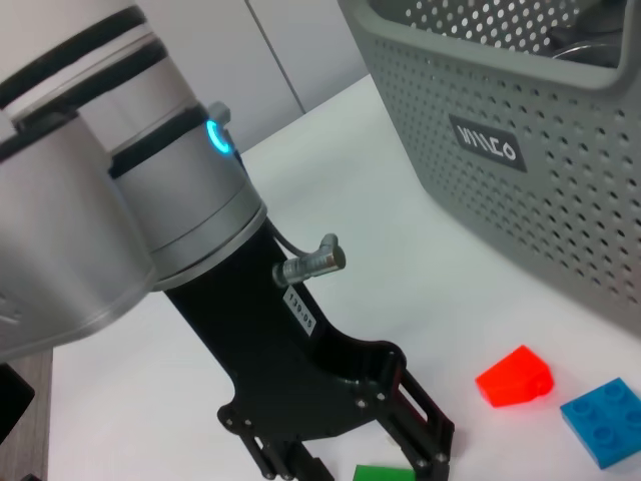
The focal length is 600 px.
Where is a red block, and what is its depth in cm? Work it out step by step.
Position in the image: (513, 376)
Edges: (488, 402), (545, 362)
Apparent span = √((545 - 488)² + (402 - 362)²) = 70 px
Actual span ≈ 3.4 cm
Depth = focal length · actual span / apparent span = 600 · 3.4 / 70 = 29.1 cm
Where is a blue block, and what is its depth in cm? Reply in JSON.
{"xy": [606, 422], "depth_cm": 26.6}
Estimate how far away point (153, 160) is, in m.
0.196
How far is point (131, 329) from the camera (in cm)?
50.7
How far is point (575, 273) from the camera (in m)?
0.300
